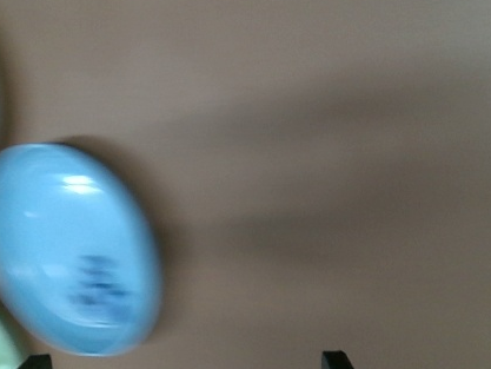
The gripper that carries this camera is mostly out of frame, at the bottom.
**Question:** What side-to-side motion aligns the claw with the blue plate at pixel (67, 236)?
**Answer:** 121mm to the left

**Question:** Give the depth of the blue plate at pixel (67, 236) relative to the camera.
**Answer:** 404mm

